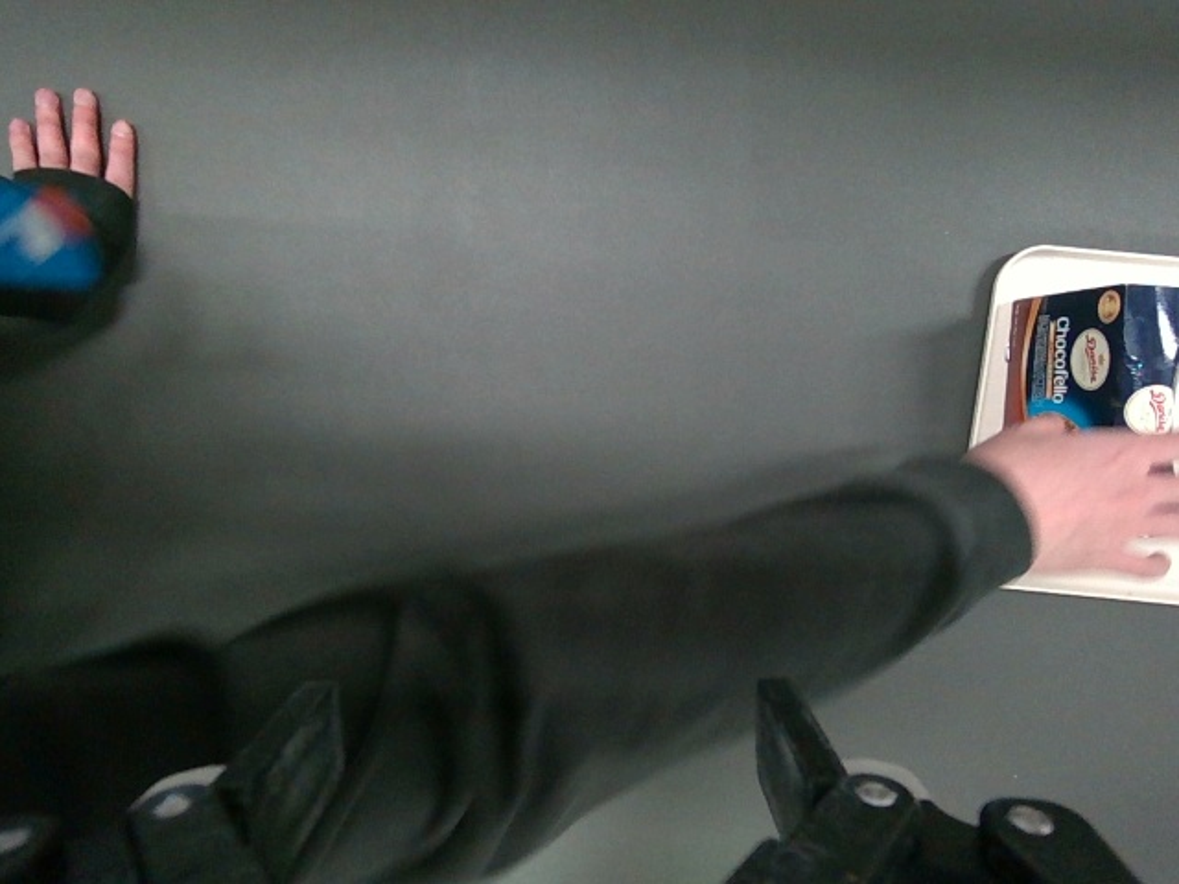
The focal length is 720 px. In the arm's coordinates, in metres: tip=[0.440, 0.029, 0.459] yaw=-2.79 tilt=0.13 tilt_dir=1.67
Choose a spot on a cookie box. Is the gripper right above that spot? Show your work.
Cookie box: pixel (1106, 360)
Where the gripper would land: (592, 366)
Gap right in the picture ≈ 0.318 m
Gap up in the picture ≈ 0.020 m
Picture right, in the arm's axes = (cos(yaw), sin(yaw)) = (cos(-2.79), sin(-2.79)) = (-0.939, -0.344)
Picture up, in the arm's axes = (-sin(yaw), cos(yaw)) = (0.344, -0.939)
Move = gap right × picture right + gap up × picture up = 0.318 × (-0.939, -0.344) + 0.020 × (0.344, -0.939) = (-0.292, -0.128) m
New position = tip + move = (0.440, 0.029) + (-0.292, -0.128) = (0.148, -0.099) m
Length of the move = √((-0.292)² + (-0.128)²) = 0.319 m
Lined up (within 0.02 m)? 0.319 ≥ 0.02, so no
